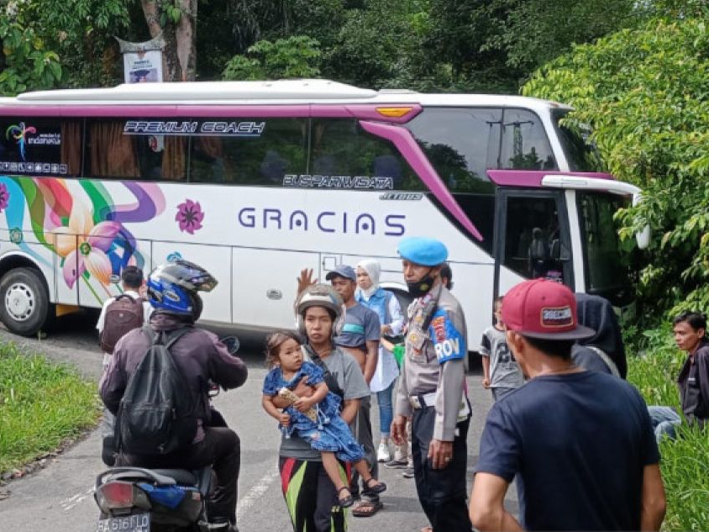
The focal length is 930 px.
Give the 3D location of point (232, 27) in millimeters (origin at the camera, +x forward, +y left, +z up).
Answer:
(21467, 2844, 5552)

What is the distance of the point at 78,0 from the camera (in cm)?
1757

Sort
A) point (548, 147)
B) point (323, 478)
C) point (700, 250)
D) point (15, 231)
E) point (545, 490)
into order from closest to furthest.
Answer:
point (545, 490), point (323, 478), point (700, 250), point (548, 147), point (15, 231)

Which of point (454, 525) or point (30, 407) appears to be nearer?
point (454, 525)

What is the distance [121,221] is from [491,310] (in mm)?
4939

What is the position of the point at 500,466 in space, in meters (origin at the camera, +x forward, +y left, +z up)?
(2.83, -0.44, -0.60)

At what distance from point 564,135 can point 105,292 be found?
616 cm

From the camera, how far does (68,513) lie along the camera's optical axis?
6427mm

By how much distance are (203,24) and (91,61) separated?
297 cm

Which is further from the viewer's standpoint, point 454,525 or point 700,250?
point 700,250

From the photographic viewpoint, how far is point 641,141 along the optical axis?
10081 mm

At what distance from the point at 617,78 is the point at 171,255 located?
638 cm

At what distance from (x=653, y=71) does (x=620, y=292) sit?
2600mm

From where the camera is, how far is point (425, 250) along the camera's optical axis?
5.03 meters

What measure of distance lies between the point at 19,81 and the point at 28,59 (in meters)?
0.53

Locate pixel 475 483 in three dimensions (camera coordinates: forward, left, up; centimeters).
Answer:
(288, -37, -67)

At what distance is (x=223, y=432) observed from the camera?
493 centimetres

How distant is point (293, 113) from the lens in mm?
11396

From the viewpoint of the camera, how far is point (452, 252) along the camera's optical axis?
1065 cm

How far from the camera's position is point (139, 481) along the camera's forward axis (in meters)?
4.23

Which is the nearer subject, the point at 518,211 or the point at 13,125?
the point at 518,211

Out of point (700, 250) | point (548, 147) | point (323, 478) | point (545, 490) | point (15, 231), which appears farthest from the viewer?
point (15, 231)

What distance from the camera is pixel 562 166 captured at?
1025 cm
